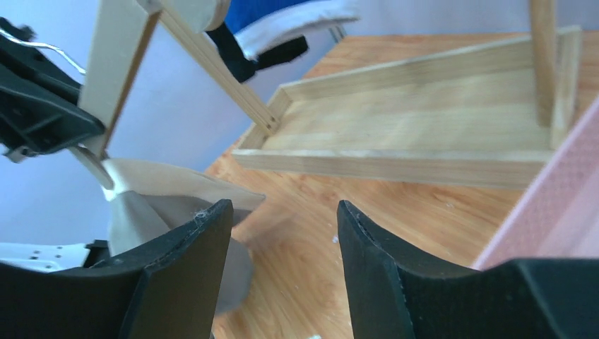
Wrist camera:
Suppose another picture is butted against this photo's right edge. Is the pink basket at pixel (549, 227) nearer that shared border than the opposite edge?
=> Yes
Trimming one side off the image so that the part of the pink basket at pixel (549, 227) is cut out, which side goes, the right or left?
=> Right
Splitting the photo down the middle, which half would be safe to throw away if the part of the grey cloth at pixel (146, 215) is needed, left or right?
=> Right
